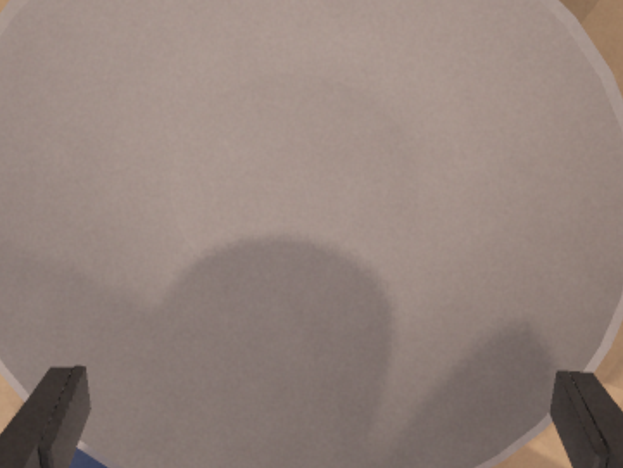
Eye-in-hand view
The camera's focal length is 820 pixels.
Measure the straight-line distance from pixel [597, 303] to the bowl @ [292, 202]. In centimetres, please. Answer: 9.7 cm
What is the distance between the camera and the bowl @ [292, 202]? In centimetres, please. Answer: 26.6 cm
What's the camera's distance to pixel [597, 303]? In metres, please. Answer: 0.236 m
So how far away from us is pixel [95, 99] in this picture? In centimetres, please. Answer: 24.1 cm
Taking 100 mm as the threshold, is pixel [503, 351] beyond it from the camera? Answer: Yes
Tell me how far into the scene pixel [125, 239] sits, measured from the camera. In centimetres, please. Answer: 27.0 cm
